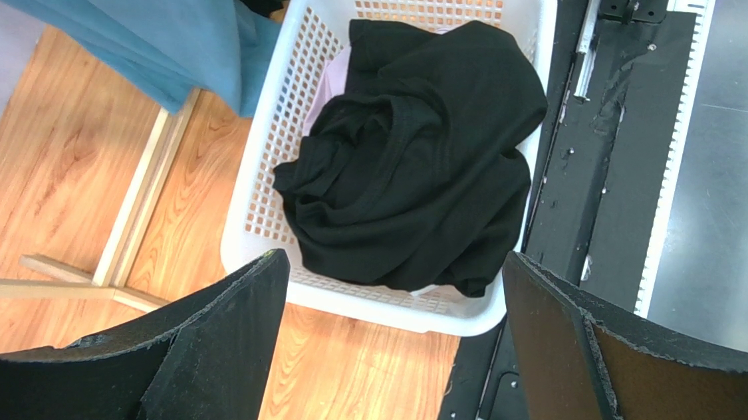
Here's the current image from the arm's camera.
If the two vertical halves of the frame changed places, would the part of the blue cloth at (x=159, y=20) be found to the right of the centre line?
yes
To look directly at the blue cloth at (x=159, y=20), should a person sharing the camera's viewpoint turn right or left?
left
